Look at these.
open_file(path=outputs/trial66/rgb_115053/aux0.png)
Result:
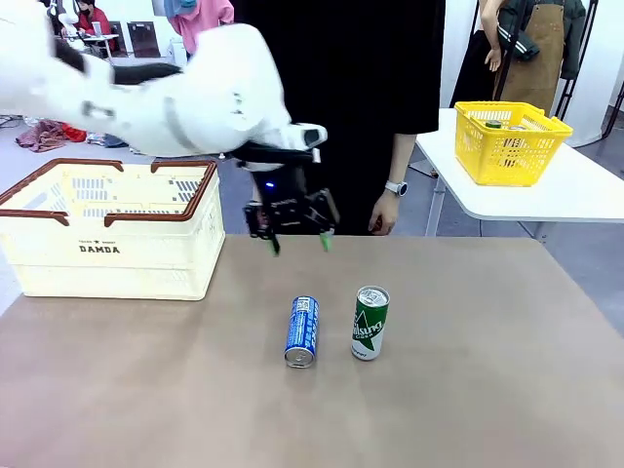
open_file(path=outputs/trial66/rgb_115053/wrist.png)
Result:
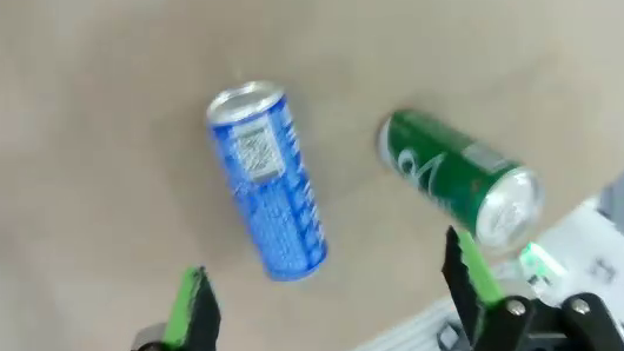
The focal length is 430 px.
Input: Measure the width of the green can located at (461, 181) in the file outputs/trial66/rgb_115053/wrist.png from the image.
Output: Around 1.9 inches across.
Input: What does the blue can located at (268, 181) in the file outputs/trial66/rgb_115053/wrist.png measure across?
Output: It's about 2.0 inches across.
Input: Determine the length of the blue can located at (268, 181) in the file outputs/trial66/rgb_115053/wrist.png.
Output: It's 5.6 inches long.
